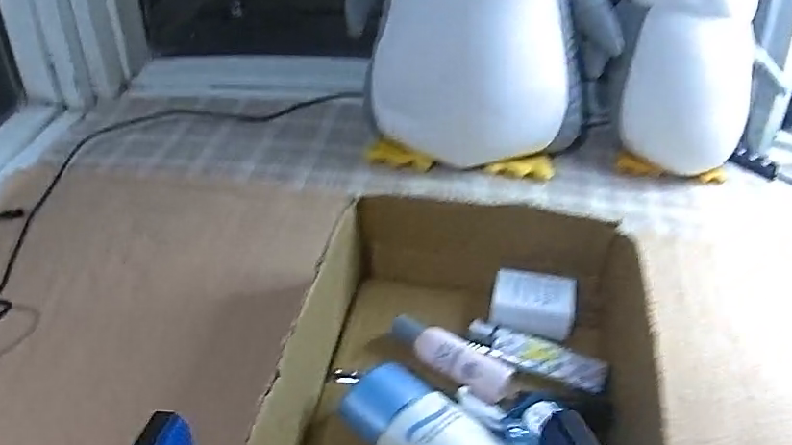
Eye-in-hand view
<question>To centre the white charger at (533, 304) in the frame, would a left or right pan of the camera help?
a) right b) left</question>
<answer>a)</answer>
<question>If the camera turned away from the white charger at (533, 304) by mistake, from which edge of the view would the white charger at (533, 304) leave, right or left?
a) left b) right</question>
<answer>b)</answer>
